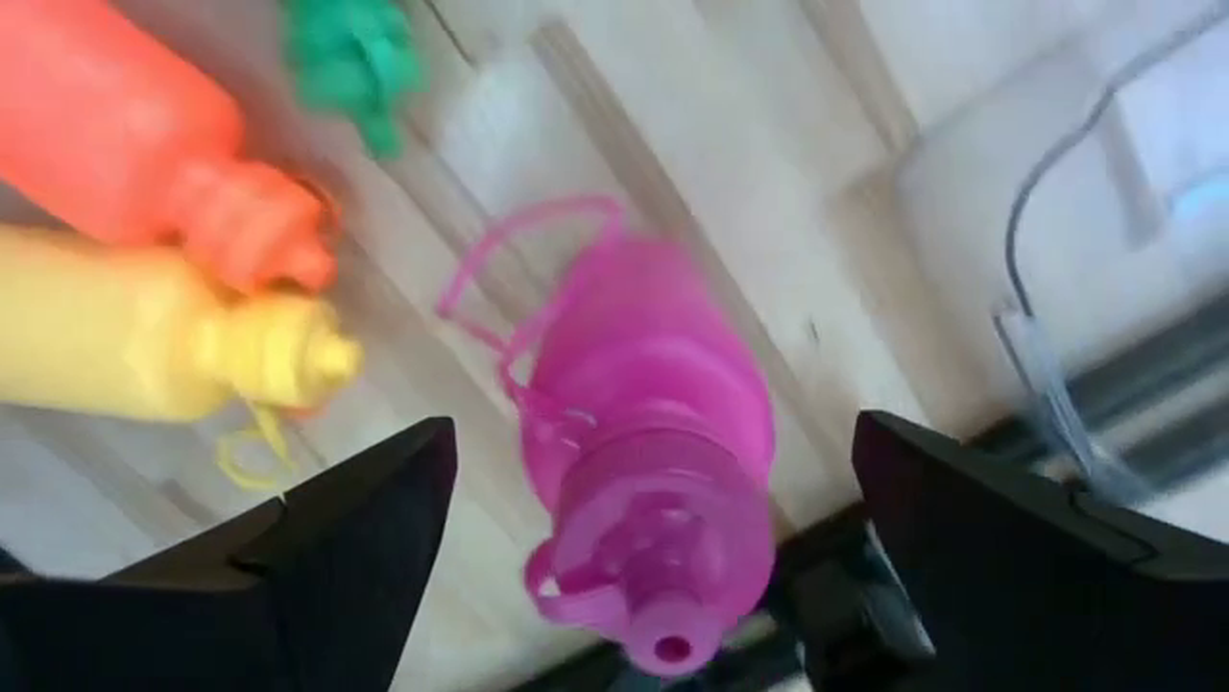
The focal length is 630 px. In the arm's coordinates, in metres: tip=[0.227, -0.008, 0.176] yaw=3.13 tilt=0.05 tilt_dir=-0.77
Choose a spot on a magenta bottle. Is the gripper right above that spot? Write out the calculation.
Magenta bottle: at (642, 400)
Spot straight below the gripper: (660, 344)
Gap right in the image ~ -0.005 m
Gap up in the image ~ -0.010 m
Image right, in the arm's axes = (cos(yaw), sin(yaw)) = (cos(3.13), sin(3.13)) = (-1.000, 0.012)
Image up, in the arm's axes = (-sin(yaw), cos(yaw)) = (-0.012, -1.000)
Move = gap right * image right + gap up * image up = -0.005 * (-1.000, 0.012) + (-0.010) * (-0.012, -1.000) = (0.005, 0.010) m
Target = tip + move = (0.227, -0.008) + (0.005, 0.010) = (0.232, 0.002) m
Distance to move = sqrt(0.005**2 + 0.010**2) = 0.011 m
Lined up (within 0.02 m)? 0.011 < 0.02, so yes
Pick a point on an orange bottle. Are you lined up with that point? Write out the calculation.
Orange bottle: at (121, 125)
Spot straight below the gripper: (660, 344)
Gap right in the image ~ -0.178 m
Gap up in the image ~ 0.056 m
Image right, in the arm's axes = (cos(yaw), sin(yaw)) = (cos(3.13), sin(3.13)) = (-1.000, 0.012)
Image up, in the arm's axes = (-sin(yaw), cos(yaw)) = (-0.012, -1.000)
Move = gap right * image right + gap up * image up = -0.178 * (-1.000, 0.012) + 0.056 * (-0.012, -1.000) = (0.177, -0.058) m
Target = tip + move = (0.227, -0.008) + (0.177, -0.058) = (0.404, -0.066) m
Distance to move = sqrt(0.177**2 + (-0.058)**2) = 0.186 m
Lined up (within 0.02 m)? 0.186 >= 0.02, so no
